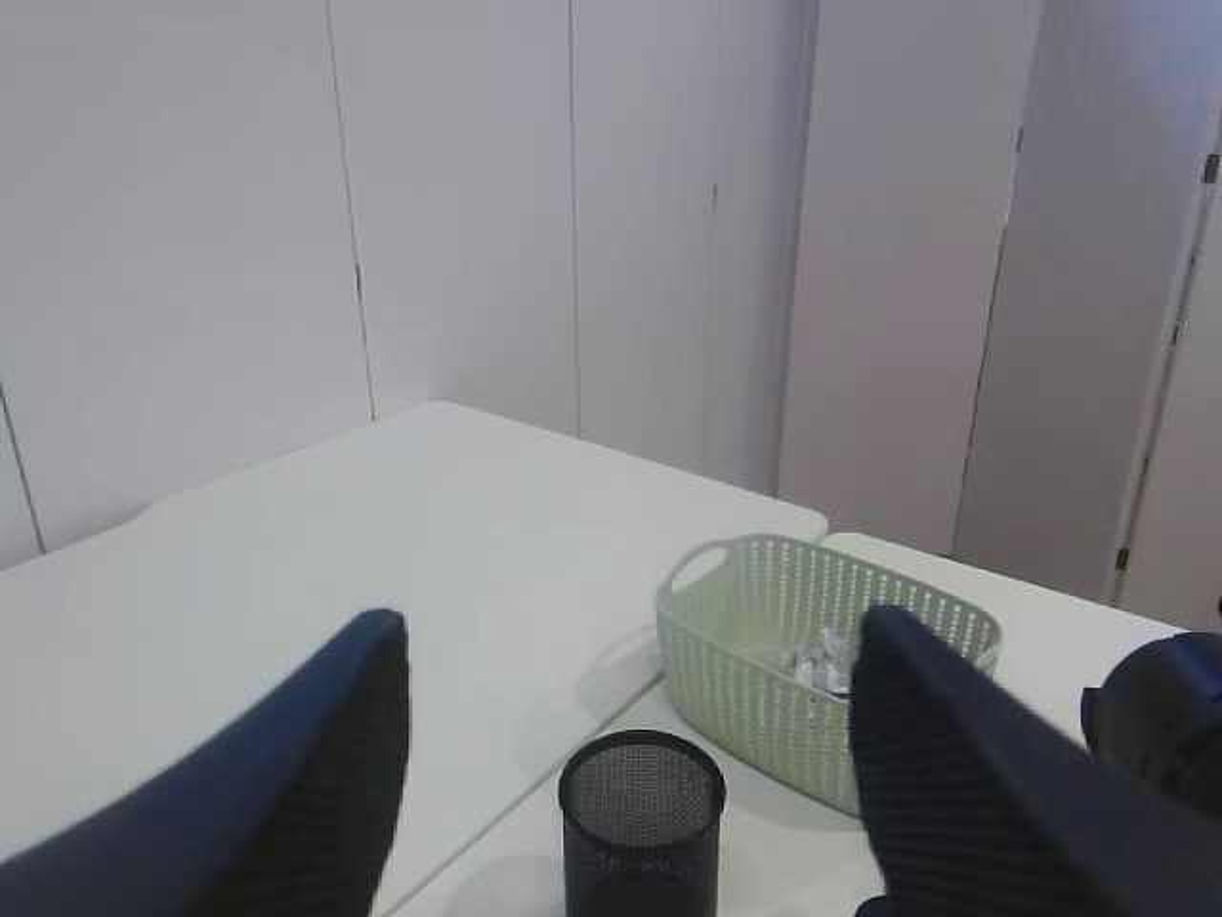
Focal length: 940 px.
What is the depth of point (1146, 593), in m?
1.830
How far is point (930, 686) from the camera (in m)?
0.095
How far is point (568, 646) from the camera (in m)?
0.805
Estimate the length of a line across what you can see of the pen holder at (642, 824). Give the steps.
Physical span ≈ 7.9 cm
Opposite edges: (564, 823), (720, 823)
Apparent span = 720 − 564 = 156 px
